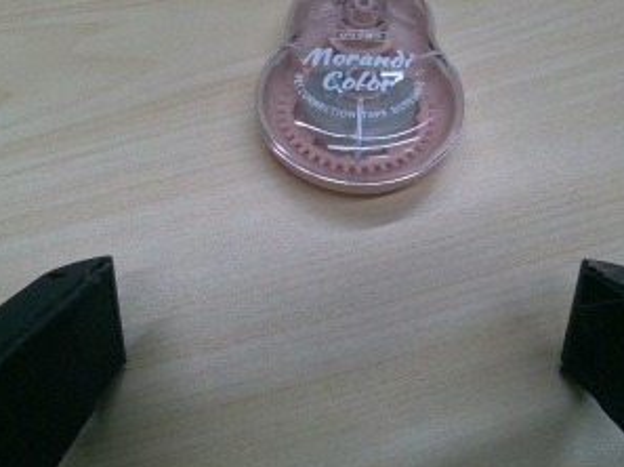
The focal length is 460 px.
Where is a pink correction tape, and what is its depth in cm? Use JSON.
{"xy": [360, 99], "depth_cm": 10.7}
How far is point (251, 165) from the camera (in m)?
0.119
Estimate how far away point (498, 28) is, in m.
0.142
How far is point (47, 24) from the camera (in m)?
0.144
